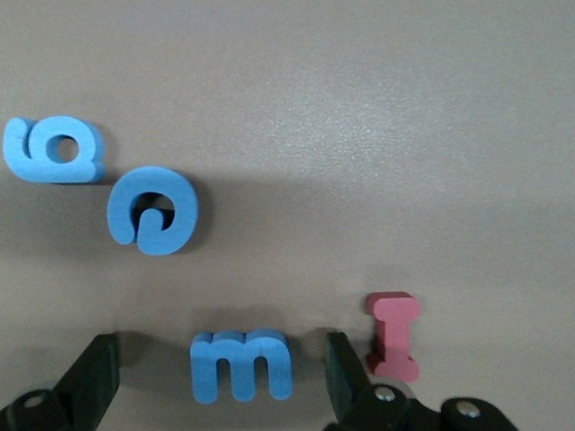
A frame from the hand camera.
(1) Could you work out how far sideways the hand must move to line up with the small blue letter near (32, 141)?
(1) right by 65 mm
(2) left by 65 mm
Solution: 2
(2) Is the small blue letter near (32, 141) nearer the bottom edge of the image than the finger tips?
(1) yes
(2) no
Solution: 2
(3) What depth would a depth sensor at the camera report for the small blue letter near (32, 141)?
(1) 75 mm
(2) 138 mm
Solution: 2
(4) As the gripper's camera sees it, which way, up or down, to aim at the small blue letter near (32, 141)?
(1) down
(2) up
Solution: 2
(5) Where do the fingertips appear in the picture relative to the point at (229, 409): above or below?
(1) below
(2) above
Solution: 2
